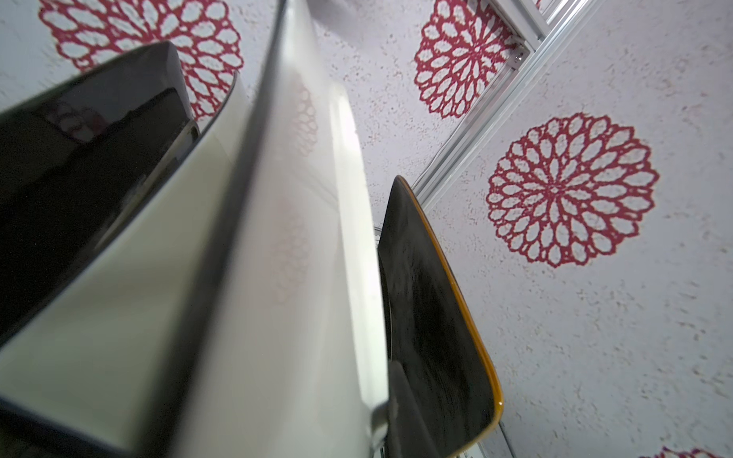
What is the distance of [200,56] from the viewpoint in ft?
0.996

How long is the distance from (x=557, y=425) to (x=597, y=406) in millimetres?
58

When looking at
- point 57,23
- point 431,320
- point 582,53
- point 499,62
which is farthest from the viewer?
point 499,62

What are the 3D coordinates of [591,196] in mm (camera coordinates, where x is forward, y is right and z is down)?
(354, 304, -42)

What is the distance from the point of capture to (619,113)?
33.8 cm

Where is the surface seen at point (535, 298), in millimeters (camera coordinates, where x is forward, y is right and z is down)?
(395, 253, 96)

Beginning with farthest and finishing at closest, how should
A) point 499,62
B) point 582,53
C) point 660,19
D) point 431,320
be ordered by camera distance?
point 499,62, point 582,53, point 660,19, point 431,320

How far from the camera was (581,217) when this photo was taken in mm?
360

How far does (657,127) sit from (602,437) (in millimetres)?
353

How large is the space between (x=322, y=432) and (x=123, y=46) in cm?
39.4

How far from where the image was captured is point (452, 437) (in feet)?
0.588

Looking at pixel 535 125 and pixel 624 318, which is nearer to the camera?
pixel 624 318

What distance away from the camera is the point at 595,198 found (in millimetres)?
350

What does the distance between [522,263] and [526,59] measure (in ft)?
0.984

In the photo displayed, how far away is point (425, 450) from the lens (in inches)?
2.28

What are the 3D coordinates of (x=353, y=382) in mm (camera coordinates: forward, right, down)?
(76, -4, 40)

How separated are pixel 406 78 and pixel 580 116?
10.02 inches

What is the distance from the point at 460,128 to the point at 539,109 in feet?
0.410

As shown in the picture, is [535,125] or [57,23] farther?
[535,125]

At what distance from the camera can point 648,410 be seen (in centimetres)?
29.4

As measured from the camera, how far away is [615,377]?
318 millimetres

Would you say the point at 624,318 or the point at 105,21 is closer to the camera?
the point at 105,21

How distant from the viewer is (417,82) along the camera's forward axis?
41.0 centimetres
